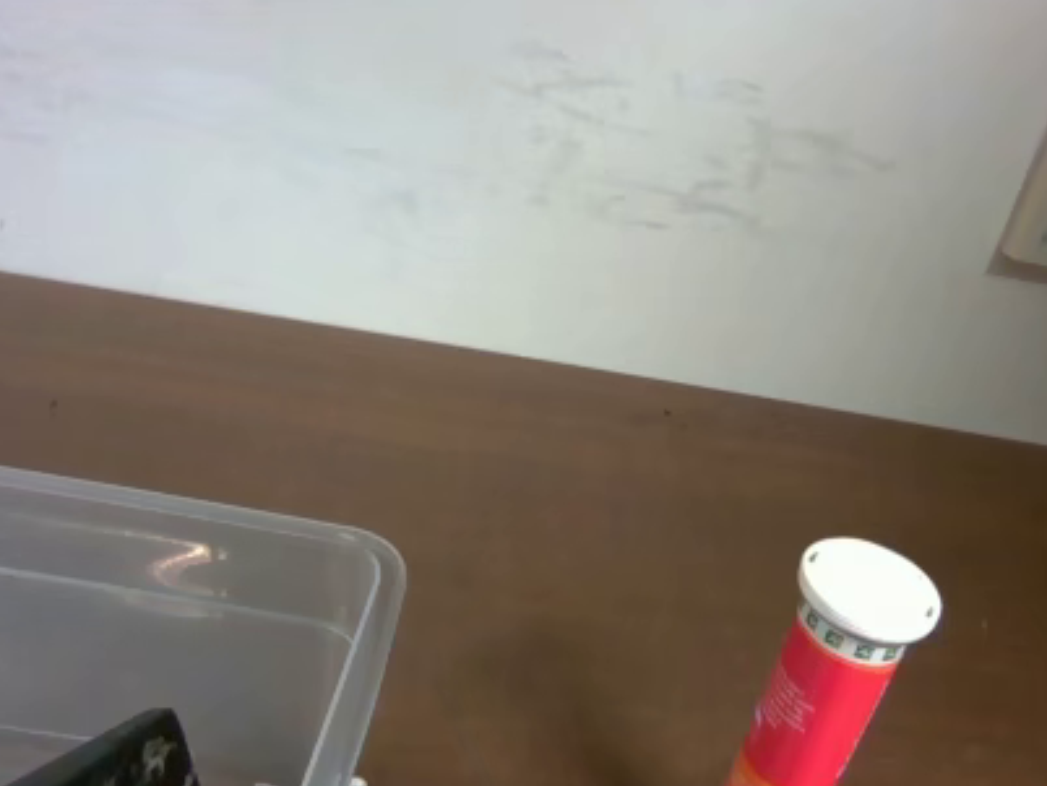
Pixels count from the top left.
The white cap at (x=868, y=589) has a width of 1.3 inches.
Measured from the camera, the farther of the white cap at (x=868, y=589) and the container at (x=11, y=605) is the container.
